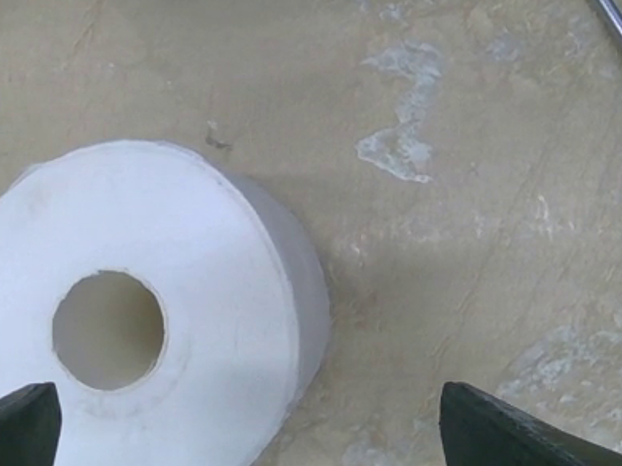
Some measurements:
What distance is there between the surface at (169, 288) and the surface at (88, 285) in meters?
Roughly 0.026m

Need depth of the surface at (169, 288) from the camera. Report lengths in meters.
Roughly 0.197m

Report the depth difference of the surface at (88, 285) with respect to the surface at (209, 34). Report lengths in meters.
Roughly -0.103m

